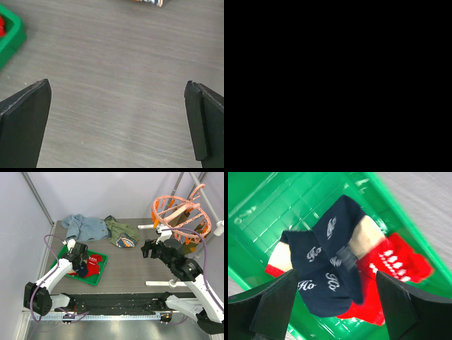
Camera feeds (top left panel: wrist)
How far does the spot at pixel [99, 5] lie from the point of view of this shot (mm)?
That's 512 millimeters.
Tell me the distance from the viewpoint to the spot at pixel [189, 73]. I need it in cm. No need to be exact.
The spot at pixel [189, 73] sits about 47 centimeters away.
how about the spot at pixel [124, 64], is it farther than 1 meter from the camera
Nope.
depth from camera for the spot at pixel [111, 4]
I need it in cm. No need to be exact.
Estimated at 51 centimeters.
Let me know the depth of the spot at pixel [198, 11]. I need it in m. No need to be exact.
It's 0.49 meters away.
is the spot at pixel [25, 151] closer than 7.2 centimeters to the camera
Nope.
